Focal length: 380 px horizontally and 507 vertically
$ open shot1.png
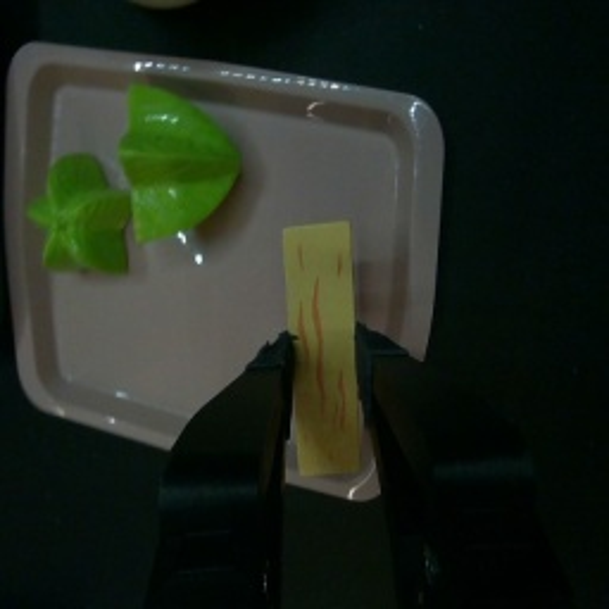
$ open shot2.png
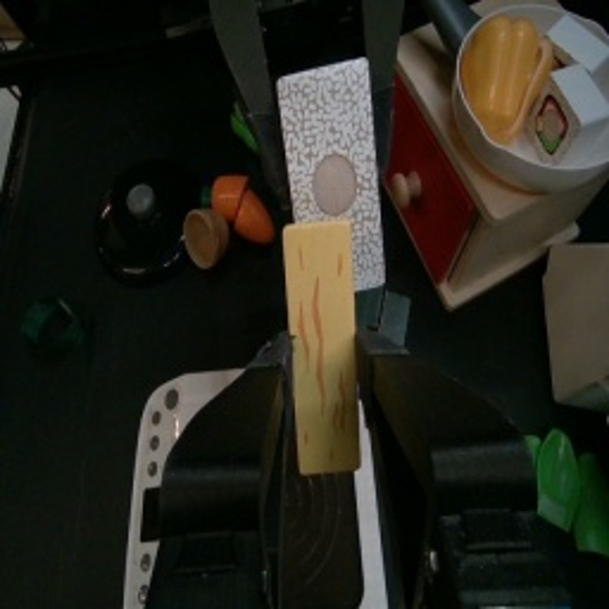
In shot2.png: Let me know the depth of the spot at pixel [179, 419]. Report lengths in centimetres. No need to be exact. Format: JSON {"estimate_cm": 34}
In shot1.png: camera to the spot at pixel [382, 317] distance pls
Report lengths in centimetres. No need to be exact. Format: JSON {"estimate_cm": 20}
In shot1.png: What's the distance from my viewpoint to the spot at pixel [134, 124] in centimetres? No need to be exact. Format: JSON {"estimate_cm": 19}
